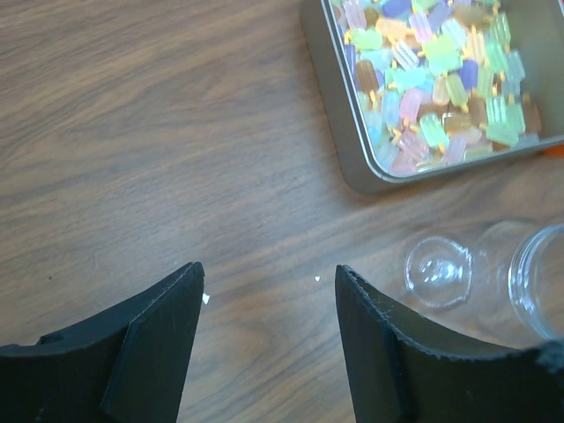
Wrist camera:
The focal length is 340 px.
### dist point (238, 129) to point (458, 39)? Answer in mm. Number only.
212

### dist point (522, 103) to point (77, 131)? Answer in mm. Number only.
375

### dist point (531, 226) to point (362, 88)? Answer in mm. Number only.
194

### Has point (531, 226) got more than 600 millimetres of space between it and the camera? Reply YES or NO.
NO

